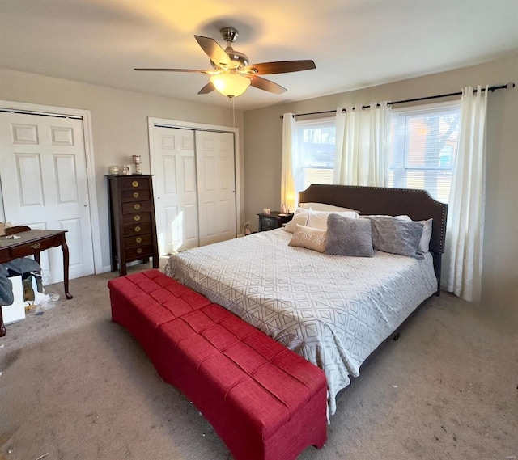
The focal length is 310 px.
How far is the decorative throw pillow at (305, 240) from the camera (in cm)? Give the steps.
Edges: (292, 235), (325, 243)
Real size ≈ 35.0 cm
Size in pixels = √((325 − 292)² + (243 − 235)²) = 34 px
Distance from the camera = focal length × real size / size in pixels = 310 × 35.0 / 34 = 319.1 cm
